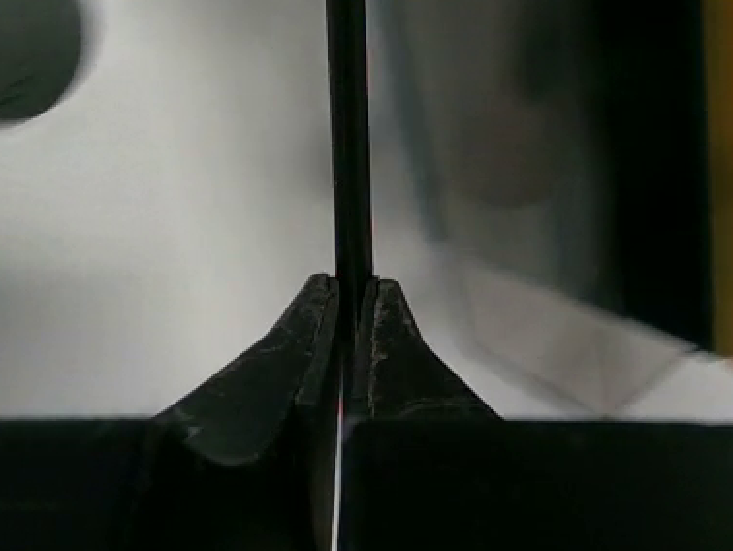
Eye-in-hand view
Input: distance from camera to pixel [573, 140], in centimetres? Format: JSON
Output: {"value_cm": 26.2}
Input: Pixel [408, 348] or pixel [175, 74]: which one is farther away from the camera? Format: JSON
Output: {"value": "pixel [175, 74]"}
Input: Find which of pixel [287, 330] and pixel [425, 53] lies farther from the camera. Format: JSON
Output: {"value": "pixel [425, 53]"}
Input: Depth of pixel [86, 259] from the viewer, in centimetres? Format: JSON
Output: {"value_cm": 28.7}
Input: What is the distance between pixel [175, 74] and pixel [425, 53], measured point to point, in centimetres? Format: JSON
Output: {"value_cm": 10.1}
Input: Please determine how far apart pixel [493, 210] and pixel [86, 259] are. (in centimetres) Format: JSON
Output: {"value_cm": 16.3}
